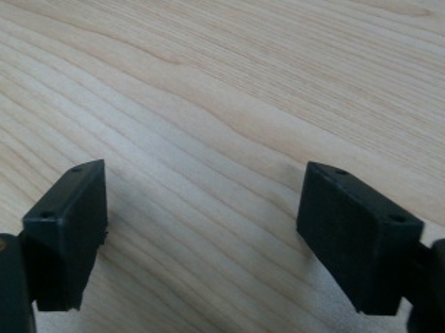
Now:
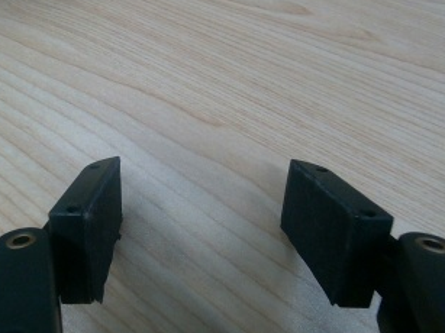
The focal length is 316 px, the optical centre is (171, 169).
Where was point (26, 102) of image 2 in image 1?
[3, 49]
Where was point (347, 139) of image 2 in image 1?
[297, 70]
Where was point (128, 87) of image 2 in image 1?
[96, 33]
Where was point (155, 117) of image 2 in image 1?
[121, 58]
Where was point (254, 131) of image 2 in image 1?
[211, 66]
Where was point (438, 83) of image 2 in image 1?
[388, 19]
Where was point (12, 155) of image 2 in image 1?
out of view
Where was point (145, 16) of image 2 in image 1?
out of view
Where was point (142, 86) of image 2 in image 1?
[110, 31]
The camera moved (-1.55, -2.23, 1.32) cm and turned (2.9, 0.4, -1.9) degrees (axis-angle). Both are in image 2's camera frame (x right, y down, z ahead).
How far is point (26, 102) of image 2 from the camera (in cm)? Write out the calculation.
Match in image 1: (3, 49)
Lens distortion: small
With the camera's turn undone = (3, 49) rotated by (-2.9, -0.4, 1.9) degrees = (7, 61)
Disparity in y = 61 − 102 = -41 px
Pixels from centre = 61 − 169 = -108 px
Depth = (focal length × move down − pixels from centre × move ahead) ÷ disparity = (316 × (-2.23) − (-108) × 1.32) ÷ (-41) = (-704.68 − (-142.56)) ÷ (-41) = -562.12 ÷ (-41) = 13.7 cm
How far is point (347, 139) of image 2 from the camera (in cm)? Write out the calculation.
Match in image 1: (297, 70)
Lens distortion: small
With the camera's turn undone = (297, 70) rotated by (-2.9, -0.4, 1.9) degrees = (296, 92)
Disparity in x = 296 − 347 = -51 px
Pixels from centre = 296 − 171 = 125 px
Depth = (focal length × move right − pixels from centre × move ahead) ÷ disparity = (316 × (-1.55) − 125 × 1.32) ÷ (-51) = (-489.8 − 165) ÷ (-51) = -654.8 ÷ (-51) = 12.8 cm
